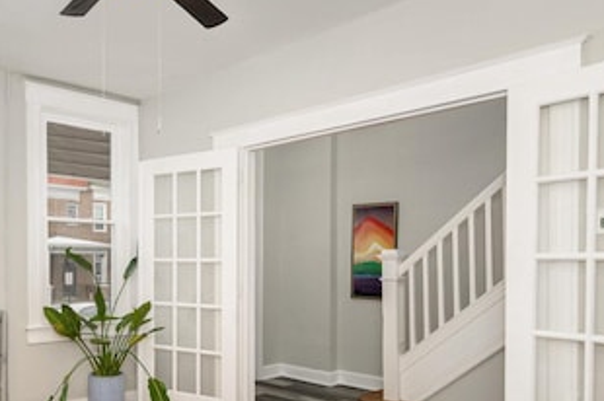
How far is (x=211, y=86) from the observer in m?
4.51

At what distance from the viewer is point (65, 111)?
176 inches

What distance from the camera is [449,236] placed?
5.22 metres

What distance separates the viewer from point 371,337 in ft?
20.1

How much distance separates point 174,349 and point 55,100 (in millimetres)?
2252

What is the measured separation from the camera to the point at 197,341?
426 centimetres

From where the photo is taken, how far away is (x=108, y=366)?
13.3 feet

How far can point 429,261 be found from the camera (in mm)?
4994

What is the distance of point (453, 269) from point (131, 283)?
2.68 m

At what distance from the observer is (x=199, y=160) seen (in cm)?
440

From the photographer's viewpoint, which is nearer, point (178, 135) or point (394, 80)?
point (394, 80)

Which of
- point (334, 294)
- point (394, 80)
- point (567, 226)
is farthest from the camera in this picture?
point (334, 294)

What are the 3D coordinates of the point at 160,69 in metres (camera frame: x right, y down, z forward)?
(-1.11, -1.00, 4.34)

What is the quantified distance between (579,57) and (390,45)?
101 centimetres

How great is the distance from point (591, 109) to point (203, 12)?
5.79 feet

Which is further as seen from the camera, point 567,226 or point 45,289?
point 45,289

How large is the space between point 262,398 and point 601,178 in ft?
12.5

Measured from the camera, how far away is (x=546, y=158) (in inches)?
115

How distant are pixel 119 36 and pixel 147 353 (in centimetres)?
252

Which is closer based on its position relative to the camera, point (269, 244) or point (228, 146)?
point (228, 146)

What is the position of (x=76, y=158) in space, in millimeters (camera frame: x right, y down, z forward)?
(-1927, -361, 4576)

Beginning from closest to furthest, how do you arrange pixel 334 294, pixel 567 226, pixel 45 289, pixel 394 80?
pixel 567 226
pixel 394 80
pixel 45 289
pixel 334 294

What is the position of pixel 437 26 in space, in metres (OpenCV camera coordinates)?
(0.69, -0.92, 3.37)
